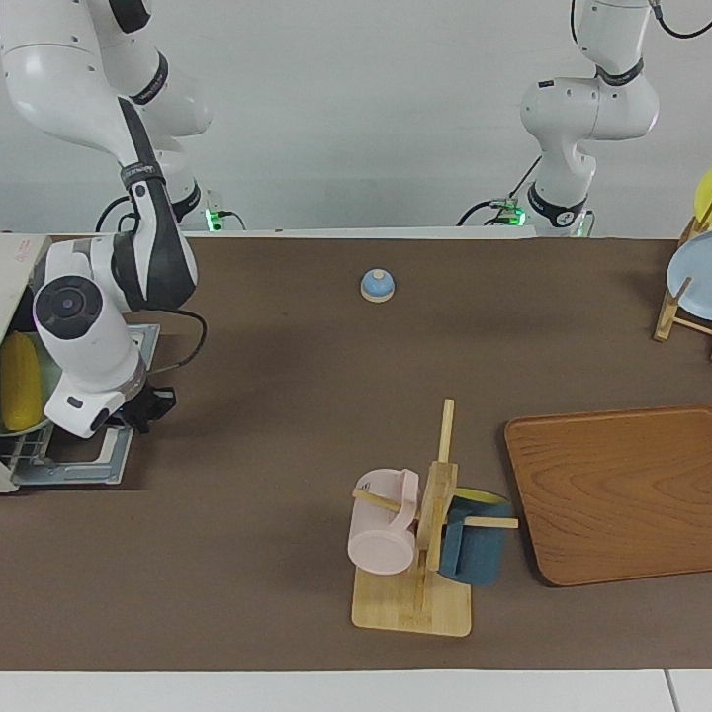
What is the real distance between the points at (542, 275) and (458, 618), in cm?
67.3
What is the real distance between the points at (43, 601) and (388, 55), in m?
1.423
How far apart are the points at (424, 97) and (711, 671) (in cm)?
145.7
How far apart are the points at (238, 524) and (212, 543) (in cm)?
4.5
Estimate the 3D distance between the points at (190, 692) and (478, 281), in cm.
83.3
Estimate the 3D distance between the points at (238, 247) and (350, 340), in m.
0.323
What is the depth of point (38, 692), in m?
0.764
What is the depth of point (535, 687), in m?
0.776
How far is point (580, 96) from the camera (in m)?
1.102
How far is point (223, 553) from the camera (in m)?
0.872
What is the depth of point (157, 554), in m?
0.868
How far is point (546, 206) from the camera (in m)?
1.297
